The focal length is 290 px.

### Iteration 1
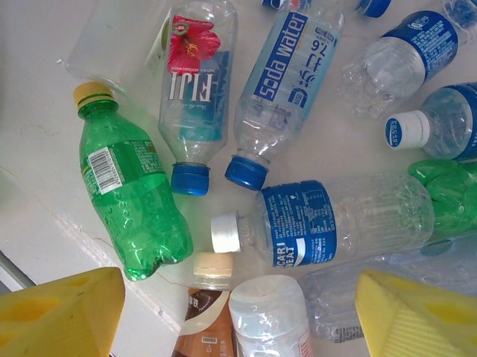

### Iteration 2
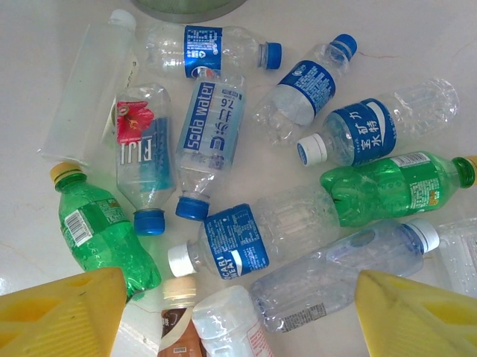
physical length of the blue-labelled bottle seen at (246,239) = 16.0 cm.
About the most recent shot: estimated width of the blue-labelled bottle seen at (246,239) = 6.1 cm.
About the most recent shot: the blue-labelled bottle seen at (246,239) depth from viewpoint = 25.7 cm.
